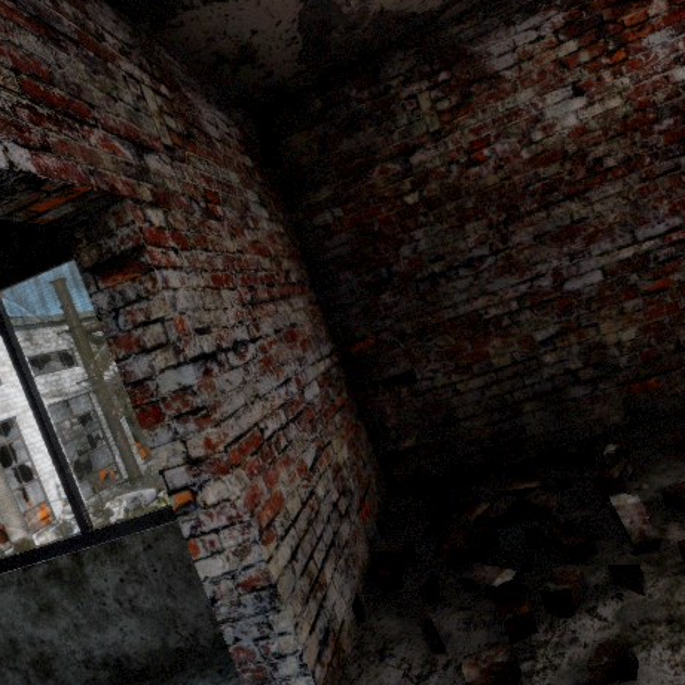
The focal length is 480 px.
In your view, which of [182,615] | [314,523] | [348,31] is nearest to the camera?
[314,523]

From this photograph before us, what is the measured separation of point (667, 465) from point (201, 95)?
3.54 metres

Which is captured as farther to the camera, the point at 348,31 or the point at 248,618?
the point at 348,31

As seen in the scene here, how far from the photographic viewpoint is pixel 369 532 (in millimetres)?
3079

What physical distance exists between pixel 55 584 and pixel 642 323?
4.05m

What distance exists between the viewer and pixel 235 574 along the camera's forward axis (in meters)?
1.96

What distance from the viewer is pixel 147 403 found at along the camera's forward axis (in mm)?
1937

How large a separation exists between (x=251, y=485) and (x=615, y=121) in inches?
130

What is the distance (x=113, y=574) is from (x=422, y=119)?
3488 millimetres

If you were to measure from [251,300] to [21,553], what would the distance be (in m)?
1.95

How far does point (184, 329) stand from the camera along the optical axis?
191cm

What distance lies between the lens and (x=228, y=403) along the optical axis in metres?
2.03

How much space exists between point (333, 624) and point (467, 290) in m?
2.33

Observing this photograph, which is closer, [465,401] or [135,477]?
[465,401]

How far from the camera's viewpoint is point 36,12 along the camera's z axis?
1.69 meters

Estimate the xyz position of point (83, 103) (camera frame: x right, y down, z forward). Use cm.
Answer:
(-94, -88, 178)

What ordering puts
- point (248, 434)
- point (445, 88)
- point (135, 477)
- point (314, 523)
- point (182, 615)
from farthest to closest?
point (135, 477)
point (445, 88)
point (182, 615)
point (314, 523)
point (248, 434)

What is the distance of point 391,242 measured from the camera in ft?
11.8

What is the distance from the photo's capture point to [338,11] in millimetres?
2752

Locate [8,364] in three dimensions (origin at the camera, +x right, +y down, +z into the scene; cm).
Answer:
(-1541, 96, 2346)

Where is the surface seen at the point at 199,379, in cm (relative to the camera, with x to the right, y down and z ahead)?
(-54, 14, 189)

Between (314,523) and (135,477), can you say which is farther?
(135,477)

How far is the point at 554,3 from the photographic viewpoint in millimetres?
3088
